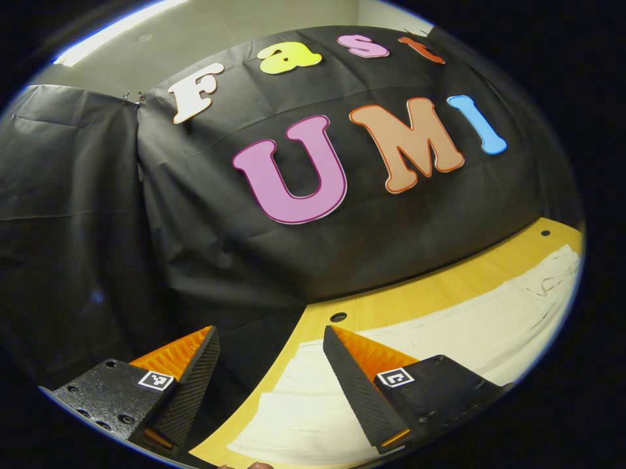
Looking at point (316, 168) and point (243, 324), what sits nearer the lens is point (316, 168).
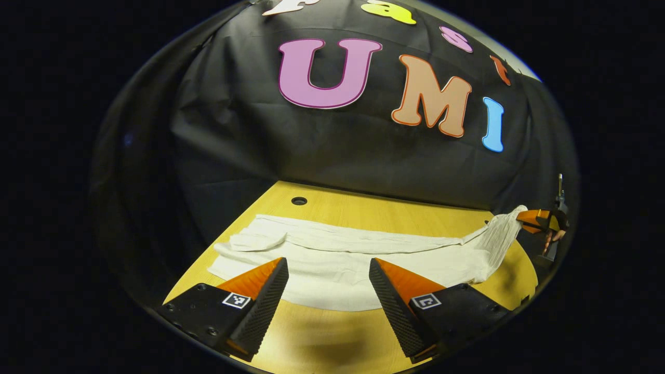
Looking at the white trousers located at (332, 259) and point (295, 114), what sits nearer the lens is the white trousers located at (332, 259).
